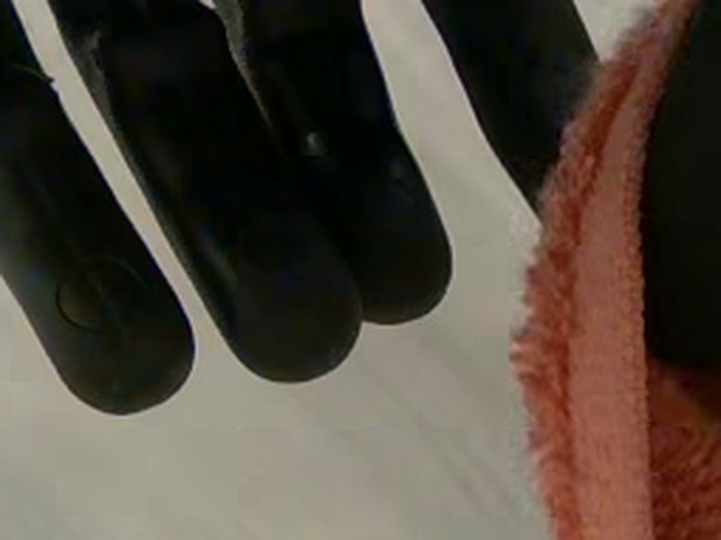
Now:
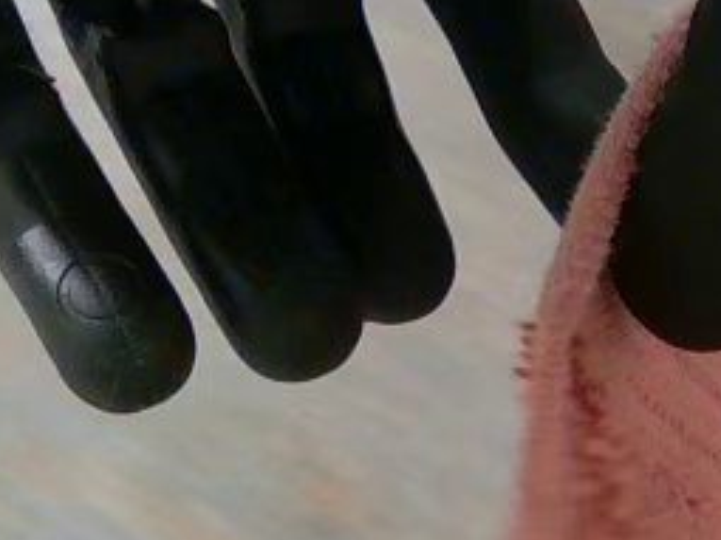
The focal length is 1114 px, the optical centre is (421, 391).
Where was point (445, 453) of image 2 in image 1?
out of view
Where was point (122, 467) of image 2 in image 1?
out of view
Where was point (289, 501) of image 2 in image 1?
out of view
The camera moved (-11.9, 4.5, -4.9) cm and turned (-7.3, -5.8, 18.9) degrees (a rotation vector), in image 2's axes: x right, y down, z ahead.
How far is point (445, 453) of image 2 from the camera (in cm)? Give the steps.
In image 1: out of view, so can't triangulate
Estimated depth: about 53.4 cm
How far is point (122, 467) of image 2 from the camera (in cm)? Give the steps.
In image 1: out of view, so can't triangulate
Estimated depth: about 53.1 cm
